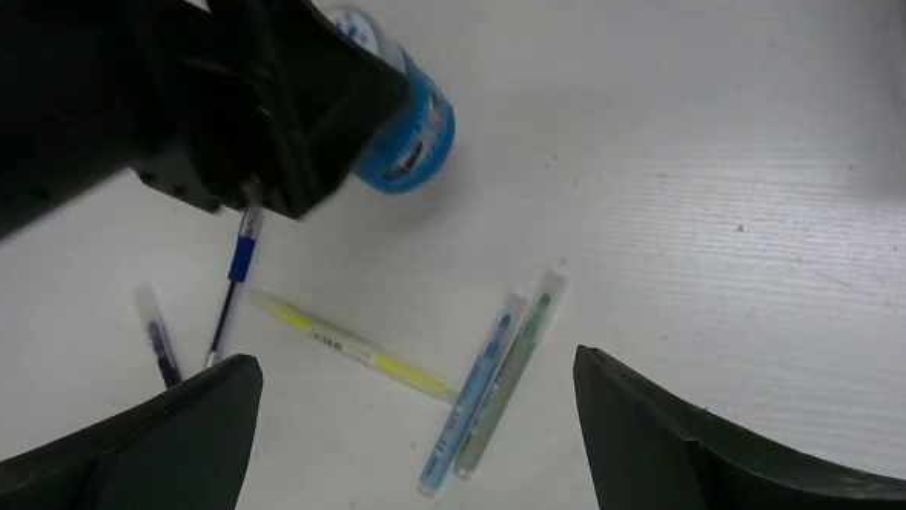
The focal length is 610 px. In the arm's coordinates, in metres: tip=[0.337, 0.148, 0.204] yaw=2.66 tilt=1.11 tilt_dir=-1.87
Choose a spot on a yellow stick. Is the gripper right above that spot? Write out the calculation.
Yellow stick: at (350, 347)
Where the gripper would land: (551, 389)
Offset right in the image: about -0.117 m
Offset up in the image: about 0.027 m
Image right, in the arm's axes = (cos(yaw), sin(yaw)) = (cos(2.66), sin(2.66)) = (-0.886, 0.463)
Image up, in the arm's axes = (-sin(yaw), cos(yaw)) = (-0.463, -0.886)
Move = offset right * image right + offset up * image up = -0.117 * (-0.886, 0.463) + 0.027 * (-0.463, -0.886) = (0.091, -0.078) m
Goal = tip + move = (0.337, 0.148) + (0.091, -0.078) = (0.428, 0.070) m
Length of the move = sqrt(0.091^2 + (-0.078)^2) = 0.120 m
Lined up (within 0.02 m)? 0.120 >= 0.02, so no
